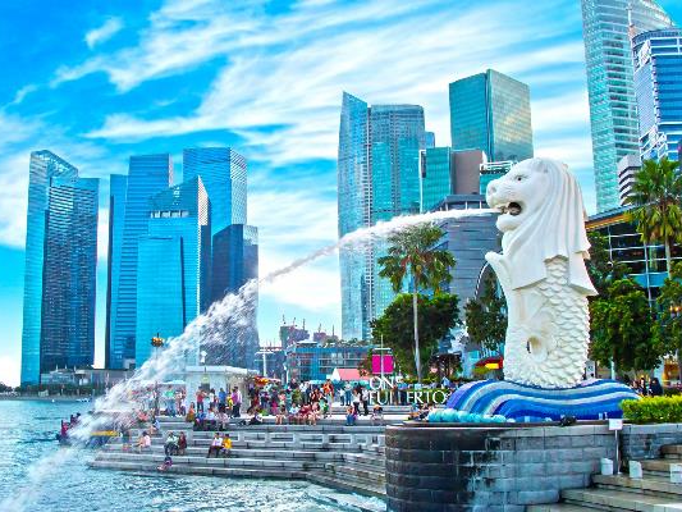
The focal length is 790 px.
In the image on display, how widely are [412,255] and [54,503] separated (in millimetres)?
32319

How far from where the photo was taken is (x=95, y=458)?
3652 centimetres

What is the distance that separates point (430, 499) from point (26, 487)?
21910 mm

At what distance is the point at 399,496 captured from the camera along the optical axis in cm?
1825

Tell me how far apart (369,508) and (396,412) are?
1690 cm

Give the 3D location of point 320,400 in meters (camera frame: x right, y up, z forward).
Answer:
(-1.08, -7.61, 41.61)

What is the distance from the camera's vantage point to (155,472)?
33.0 metres

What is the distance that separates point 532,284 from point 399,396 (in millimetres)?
24761

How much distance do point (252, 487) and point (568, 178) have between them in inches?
605

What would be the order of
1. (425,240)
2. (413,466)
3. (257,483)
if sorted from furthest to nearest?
(425,240) > (257,483) > (413,466)

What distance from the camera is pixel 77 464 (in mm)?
38906

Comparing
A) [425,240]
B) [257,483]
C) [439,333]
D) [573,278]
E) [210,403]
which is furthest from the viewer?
[439,333]

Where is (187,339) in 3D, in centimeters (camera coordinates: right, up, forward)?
(-641, -350, 3283)

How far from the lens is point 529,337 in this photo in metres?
22.3

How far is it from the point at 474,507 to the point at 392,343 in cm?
5112

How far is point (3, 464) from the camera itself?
1783 inches

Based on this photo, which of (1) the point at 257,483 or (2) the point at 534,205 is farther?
(1) the point at 257,483

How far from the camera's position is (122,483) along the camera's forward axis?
3048 centimetres

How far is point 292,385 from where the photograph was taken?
2511 inches

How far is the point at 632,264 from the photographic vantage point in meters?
69.6

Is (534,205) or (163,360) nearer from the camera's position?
(534,205)

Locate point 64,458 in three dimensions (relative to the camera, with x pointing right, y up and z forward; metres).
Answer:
(-15.25, -11.19, 43.29)
